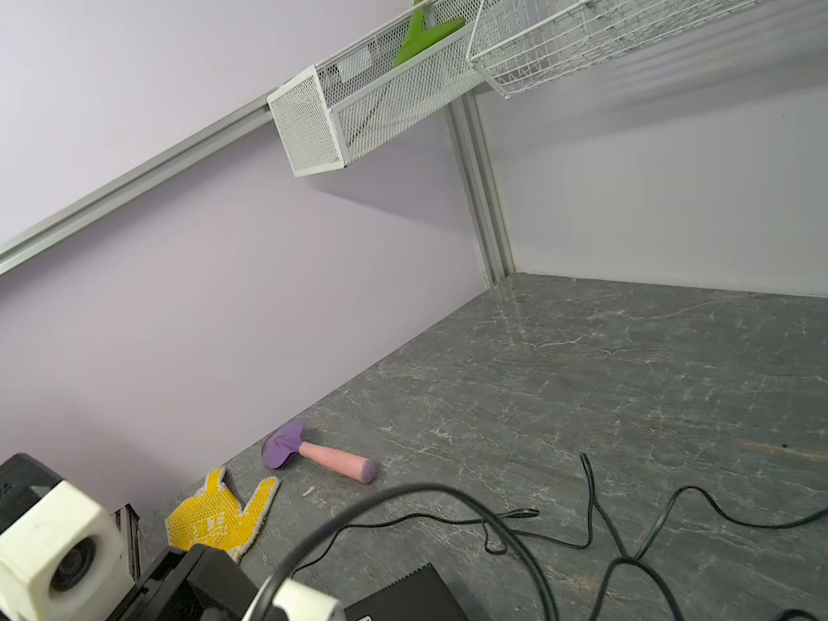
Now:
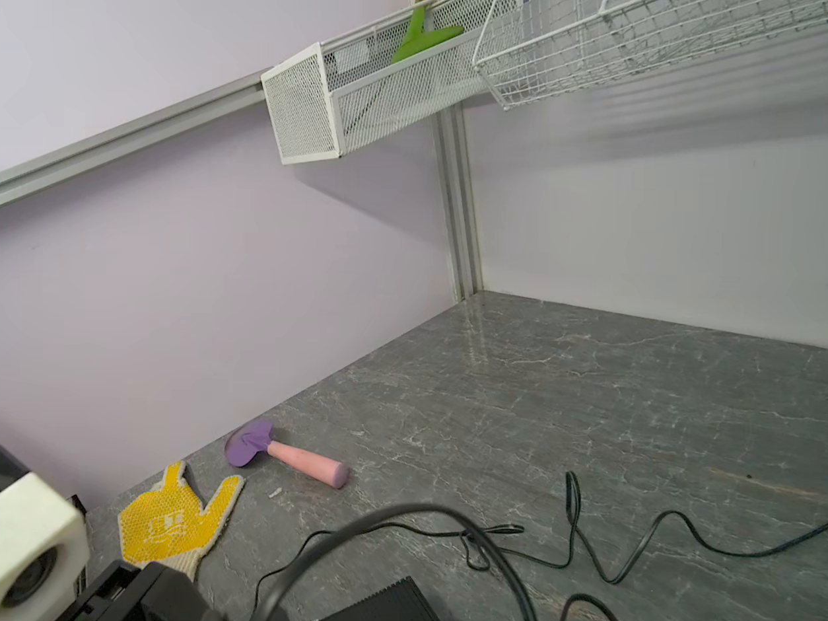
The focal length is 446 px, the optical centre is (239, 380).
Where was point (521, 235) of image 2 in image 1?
[548, 214]
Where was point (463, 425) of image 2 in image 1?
[490, 413]
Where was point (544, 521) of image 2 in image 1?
[567, 504]
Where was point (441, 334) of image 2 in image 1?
[470, 322]
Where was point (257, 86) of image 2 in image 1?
[265, 107]
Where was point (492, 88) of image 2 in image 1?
[490, 80]
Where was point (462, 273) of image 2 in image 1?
[491, 257]
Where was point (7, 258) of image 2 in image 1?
[52, 296]
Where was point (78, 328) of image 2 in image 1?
[119, 351]
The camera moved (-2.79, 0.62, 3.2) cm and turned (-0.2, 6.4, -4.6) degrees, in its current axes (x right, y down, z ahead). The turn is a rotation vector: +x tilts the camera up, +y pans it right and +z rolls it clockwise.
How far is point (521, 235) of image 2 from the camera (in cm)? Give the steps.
Same point in image 1: (548, 214)
Lens distortion: small, but non-square pixels can throw off triangulation
Depth ≈ 65.5 cm
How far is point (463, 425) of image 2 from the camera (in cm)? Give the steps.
Same point in image 1: (490, 413)
Lens distortion: small
Corrected for the turn = (490, 413) rotated by (0.2, -6.4, 4.6) degrees = (425, 427)
Shift in x = 425 − 463 = -38 px
Pixels from centre = 425 − 239 = 186 px
Depth = (focal length × move right − pixels from centre × move ahead) / shift = (446 × (-2.79) − 186 × 3.2) / (-38) = (-1244.34 − 595.2) / (-38) = -1839.54 / (-38) = 48.4 cm
